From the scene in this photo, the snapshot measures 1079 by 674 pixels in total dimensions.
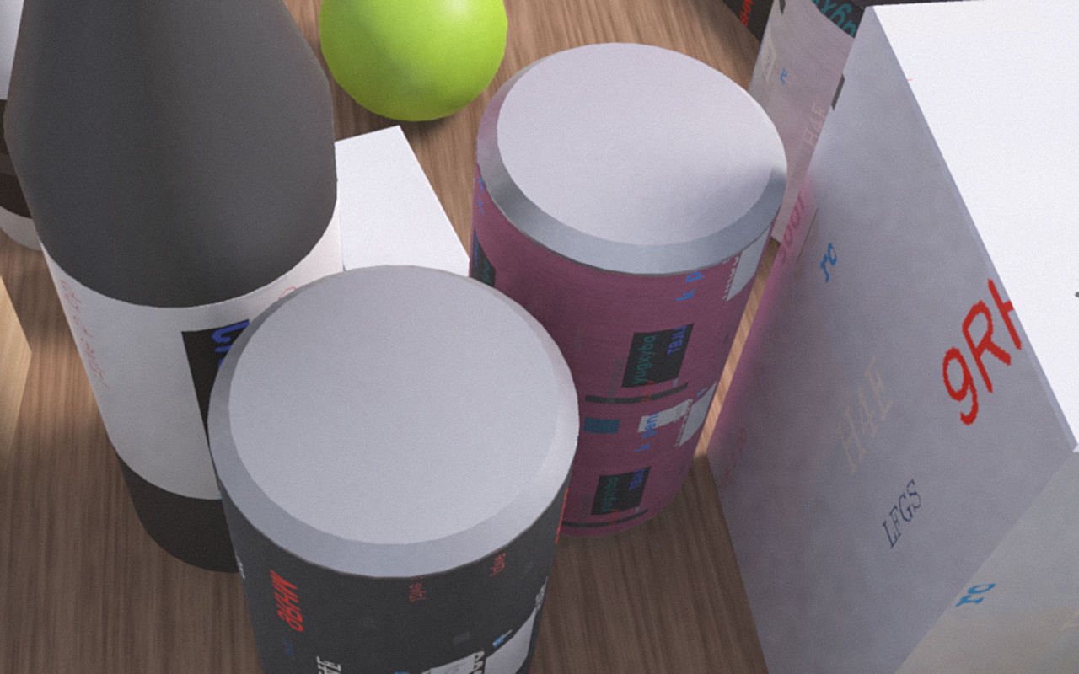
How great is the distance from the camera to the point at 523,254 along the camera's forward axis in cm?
26.7

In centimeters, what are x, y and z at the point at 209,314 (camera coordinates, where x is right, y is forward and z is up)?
(-6.3, 25.1, 0.4)

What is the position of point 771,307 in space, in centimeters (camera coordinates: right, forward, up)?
(5.5, 30.9, 0.7)

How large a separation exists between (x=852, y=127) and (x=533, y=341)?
0.07 metres

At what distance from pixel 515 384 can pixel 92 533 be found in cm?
16.2

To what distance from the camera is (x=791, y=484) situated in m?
0.31

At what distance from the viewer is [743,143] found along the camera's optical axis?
0.905ft

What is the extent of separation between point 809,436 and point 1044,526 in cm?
8.5

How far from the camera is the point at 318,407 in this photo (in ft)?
0.75

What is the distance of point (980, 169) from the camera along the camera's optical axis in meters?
0.22

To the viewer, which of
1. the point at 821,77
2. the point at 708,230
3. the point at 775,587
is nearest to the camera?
the point at 708,230

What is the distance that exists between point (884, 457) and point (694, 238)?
0.185ft

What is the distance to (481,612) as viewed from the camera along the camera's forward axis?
240 millimetres

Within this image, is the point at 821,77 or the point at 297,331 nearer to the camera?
the point at 297,331

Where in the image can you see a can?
(394, 473)

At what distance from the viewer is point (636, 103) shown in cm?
28.0

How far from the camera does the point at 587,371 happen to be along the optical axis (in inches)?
11.30

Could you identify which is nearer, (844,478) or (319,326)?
(319,326)
